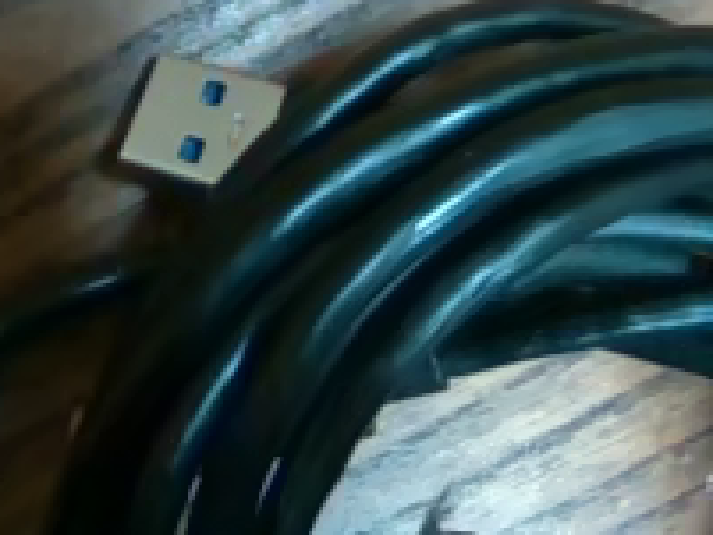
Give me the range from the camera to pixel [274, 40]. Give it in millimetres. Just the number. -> 115
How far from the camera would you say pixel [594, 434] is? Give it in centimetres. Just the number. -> 13.6
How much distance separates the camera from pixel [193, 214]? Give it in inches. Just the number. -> 4.6
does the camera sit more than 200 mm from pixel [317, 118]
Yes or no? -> No
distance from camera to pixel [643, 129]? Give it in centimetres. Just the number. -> 9.0
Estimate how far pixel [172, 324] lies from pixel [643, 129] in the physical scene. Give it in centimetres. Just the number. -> 3.8
